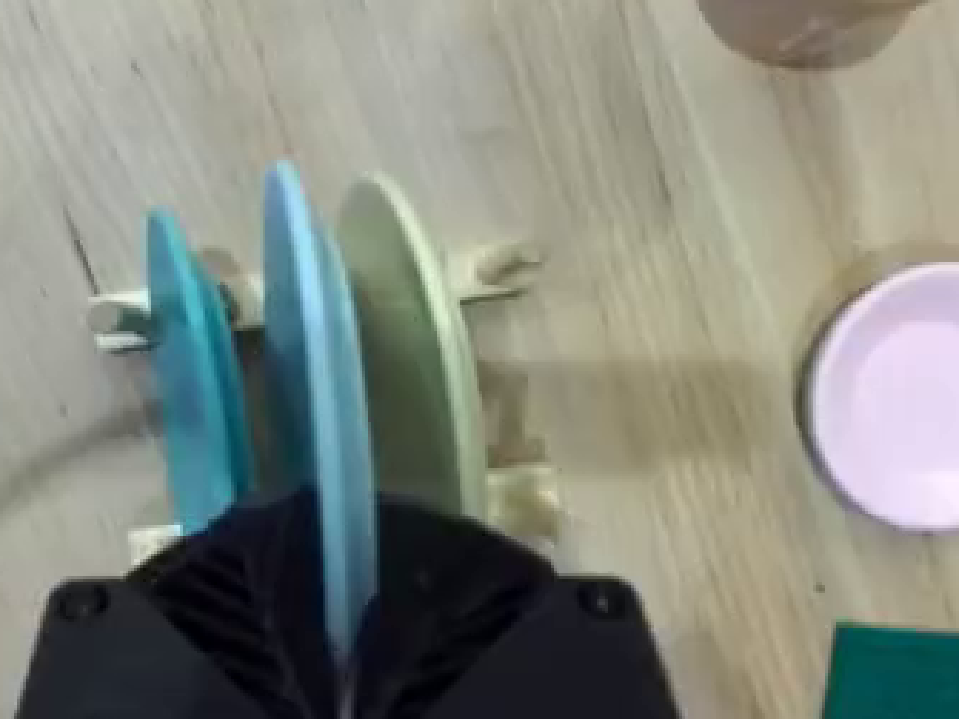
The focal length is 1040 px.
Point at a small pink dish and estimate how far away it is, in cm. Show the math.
Position in the image: (940, 366)
Opposite edges: (937, 263), (937, 529)
Apparent span = 529 − 263 = 266 px
True span ≈ 8.0 cm
Depth = focal length × true span ÷ apparent span = 1040 × 8.0 ÷ 266 = 31.3 cm
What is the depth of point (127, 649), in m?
0.138
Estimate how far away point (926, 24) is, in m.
0.314
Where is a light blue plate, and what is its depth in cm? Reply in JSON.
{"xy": [192, 338], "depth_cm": 21.2}
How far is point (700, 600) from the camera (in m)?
0.328
